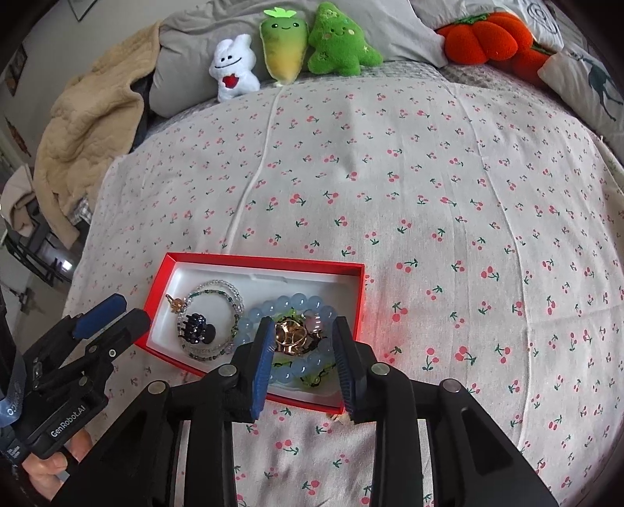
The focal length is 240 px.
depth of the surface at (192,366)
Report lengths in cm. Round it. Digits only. 15
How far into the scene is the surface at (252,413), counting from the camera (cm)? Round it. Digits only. 6
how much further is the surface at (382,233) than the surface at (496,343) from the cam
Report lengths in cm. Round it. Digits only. 7
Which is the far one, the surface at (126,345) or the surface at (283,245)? surface at (283,245)
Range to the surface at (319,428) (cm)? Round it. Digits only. 15
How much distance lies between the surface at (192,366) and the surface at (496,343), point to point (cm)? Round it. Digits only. 23
